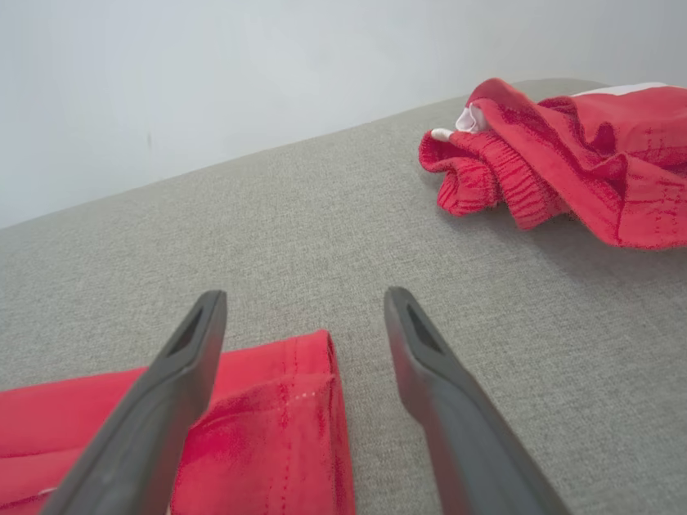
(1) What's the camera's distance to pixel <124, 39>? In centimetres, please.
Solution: 46.9 centimetres
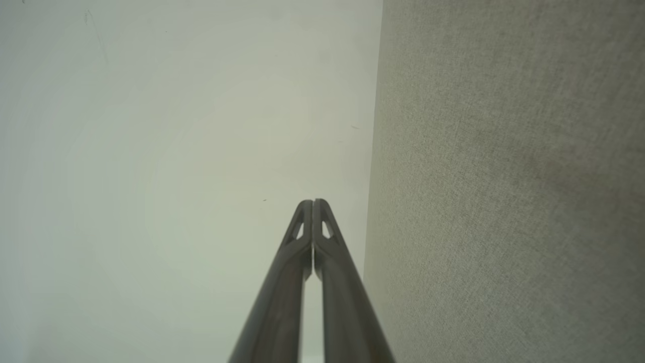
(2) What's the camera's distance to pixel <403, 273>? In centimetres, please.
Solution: 30.1 centimetres
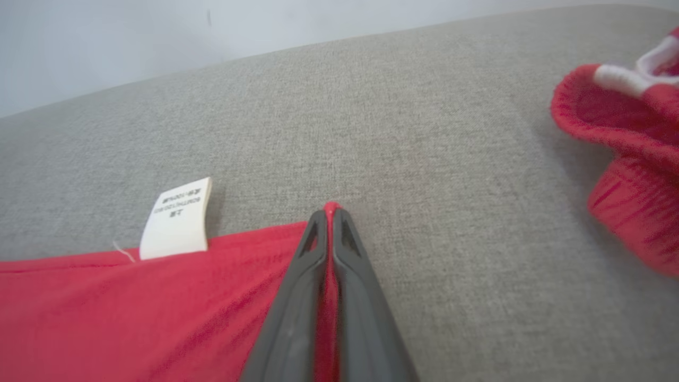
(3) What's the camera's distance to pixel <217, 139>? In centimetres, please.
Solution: 14.5 centimetres
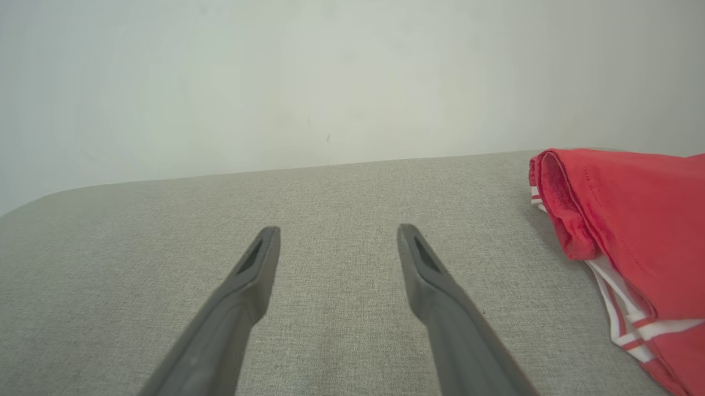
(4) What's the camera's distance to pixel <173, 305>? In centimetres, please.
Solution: 22.0 centimetres
